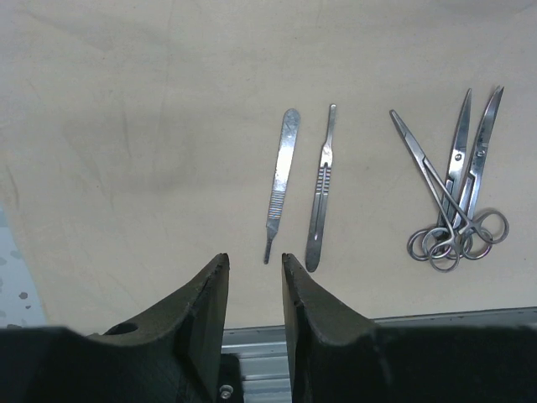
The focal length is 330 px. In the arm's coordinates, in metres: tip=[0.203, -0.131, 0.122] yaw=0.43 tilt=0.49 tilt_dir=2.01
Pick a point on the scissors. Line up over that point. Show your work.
Scissors: at (454, 235)
Where the gripper would land: (262, 186)
Gap right in the picture ~ 0.153 m
Gap up in the picture ~ -0.038 m
Picture right, in the arm's axes = (cos(yaw), sin(yaw)) = (cos(0.43), sin(0.43)) = (0.909, 0.417)
Picture up, in the arm's axes = (-sin(yaw), cos(yaw)) = (-0.417, 0.909)
Move = gap right * picture right + gap up * picture up = 0.153 * (0.909, 0.417) + (-0.038) * (-0.417, 0.909) = (0.155, 0.029) m
Target = tip + move = (0.203, -0.131) + (0.155, 0.029) = (0.358, -0.102) m
Distance to move = sqrt(0.155**2 + 0.029**2) = 0.158 m
Already lined up (within 0.02 m)? 0.158 >= 0.02, so no
